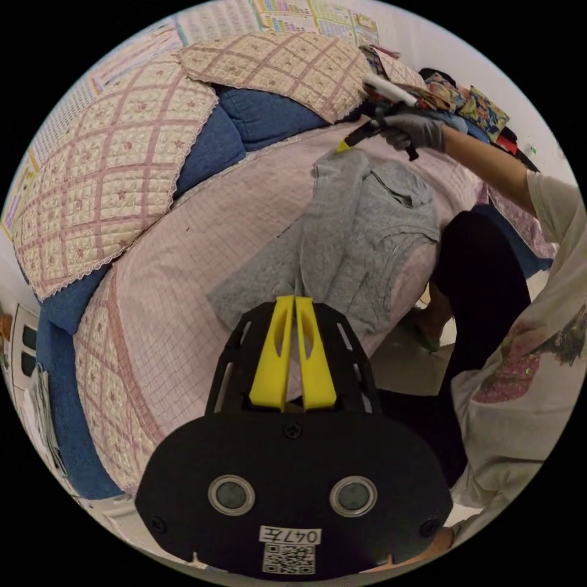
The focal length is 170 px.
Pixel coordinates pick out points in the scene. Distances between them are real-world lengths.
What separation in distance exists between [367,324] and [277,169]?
485mm

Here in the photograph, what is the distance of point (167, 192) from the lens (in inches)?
15.67

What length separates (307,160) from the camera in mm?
432

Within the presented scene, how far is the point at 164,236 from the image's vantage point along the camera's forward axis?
38.7cm

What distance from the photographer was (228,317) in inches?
10.50

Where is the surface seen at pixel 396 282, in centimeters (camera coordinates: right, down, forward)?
(17.8, -3.0, 27.2)

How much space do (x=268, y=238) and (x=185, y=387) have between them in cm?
31.5

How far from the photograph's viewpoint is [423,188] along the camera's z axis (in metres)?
0.355

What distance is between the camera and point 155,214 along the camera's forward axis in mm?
413

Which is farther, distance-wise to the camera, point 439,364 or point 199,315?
point 439,364

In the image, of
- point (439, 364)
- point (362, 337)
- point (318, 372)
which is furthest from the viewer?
point (439, 364)

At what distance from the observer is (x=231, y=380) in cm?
6.7

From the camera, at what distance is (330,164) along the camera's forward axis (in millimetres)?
406

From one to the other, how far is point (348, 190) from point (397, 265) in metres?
0.220

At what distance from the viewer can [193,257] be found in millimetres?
331

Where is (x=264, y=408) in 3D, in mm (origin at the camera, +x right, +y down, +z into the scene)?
(-12, 44, 60)

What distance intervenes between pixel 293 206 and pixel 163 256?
342 millimetres

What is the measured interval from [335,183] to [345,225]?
0.158 m

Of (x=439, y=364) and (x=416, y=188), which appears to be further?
(x=439, y=364)

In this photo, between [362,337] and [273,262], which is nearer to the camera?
[362,337]

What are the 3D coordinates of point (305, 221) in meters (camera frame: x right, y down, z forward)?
(0.020, -0.153, 0.321)

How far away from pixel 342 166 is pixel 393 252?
31.8cm

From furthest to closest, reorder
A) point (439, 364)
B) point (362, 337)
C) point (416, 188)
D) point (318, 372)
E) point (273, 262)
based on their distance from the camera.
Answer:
point (439, 364), point (416, 188), point (273, 262), point (362, 337), point (318, 372)
